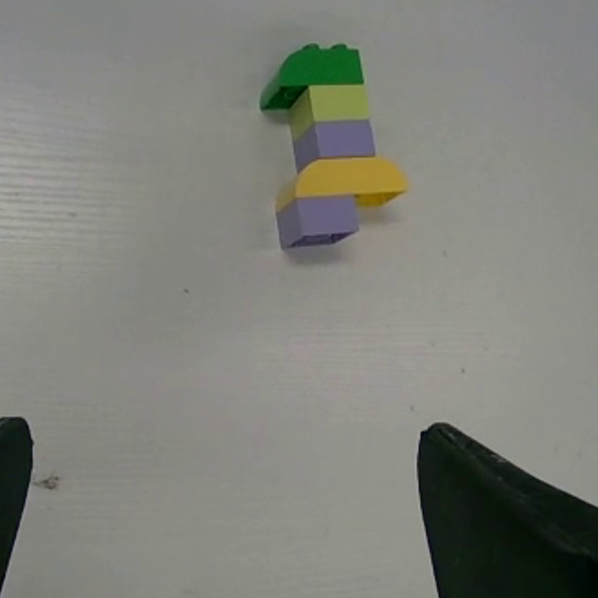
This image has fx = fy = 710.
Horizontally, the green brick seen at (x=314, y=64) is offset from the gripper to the right.
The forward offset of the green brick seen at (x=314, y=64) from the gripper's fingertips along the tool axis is 25.6 cm.
